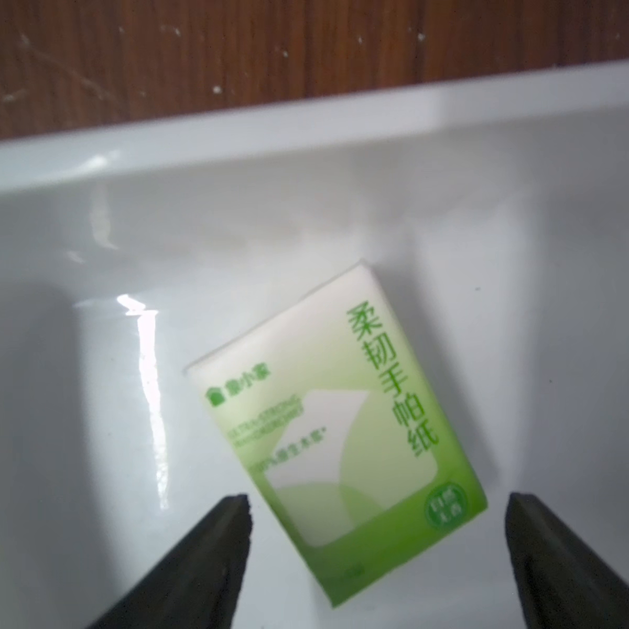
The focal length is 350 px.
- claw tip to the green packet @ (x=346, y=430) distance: 2.8 centimetres
